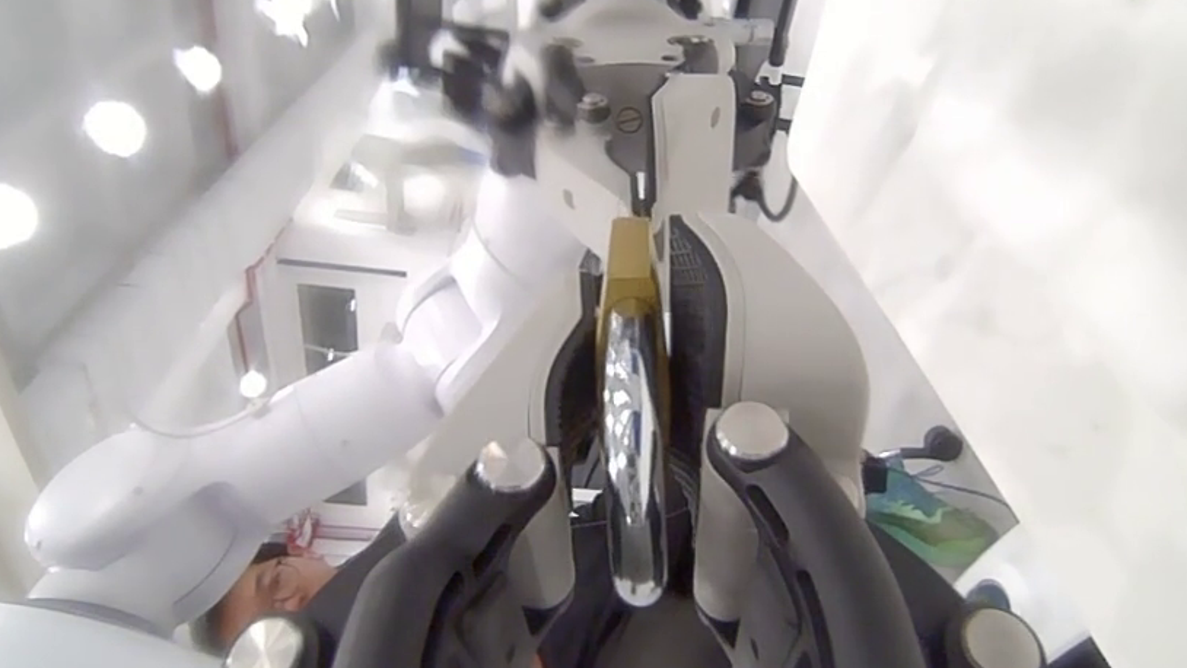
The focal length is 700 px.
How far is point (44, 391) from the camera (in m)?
4.433
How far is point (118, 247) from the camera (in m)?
4.768
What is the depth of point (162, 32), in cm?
453.4
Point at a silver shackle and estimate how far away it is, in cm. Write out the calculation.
Location: (629, 435)
Edge pixels: (631, 312), (635, 605)
Size in the image = √((635 − 631)² + (605 − 312)²) = 293 px
Physical size ≈ 4.4 cm
Distance = focal length × physical size ÷ size in the image = 700 × 4.4 ÷ 293 = 10.5 cm
